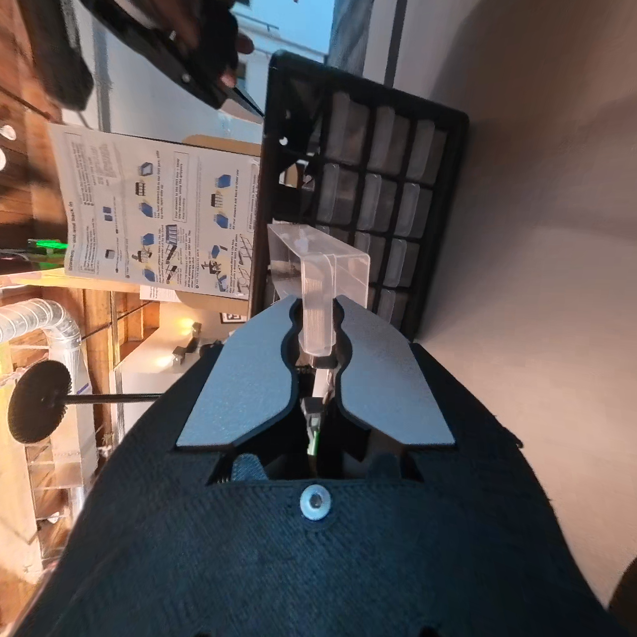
Input: Which object lies further away from the lens, the spot at pixel (230, 102) or the black cabinet near (444, 120)?
[A] the spot at pixel (230, 102)
[B] the black cabinet near (444, 120)
Output: [B]
Input: I want to know how far the black cabinet near (444, 120) is from the printed instruction sheet near (155, 213).
[A] 52.9 cm
[B] 27.7 cm
Output: [A]
Input: depth of the printed instruction sheet near (155, 213)
[A] 32.8 cm
[B] 53.9 cm
[C] 88.4 cm
Output: [B]
Input: Pick the nearer of the spot at pixel (33, 592) and the spot at pixel (475, 71).
[A] the spot at pixel (475, 71)
[B] the spot at pixel (33, 592)
Output: [A]
Input: Depth estimate for the spot at pixel (260, 15), please.
[A] 244.0 cm
[B] 375.2 cm
Output: [B]
Input: Of the spot at pixel (166, 277) and the spot at pixel (476, 8), which one is farther from the camera?
[A] the spot at pixel (476, 8)
[B] the spot at pixel (166, 277)
Output: [B]
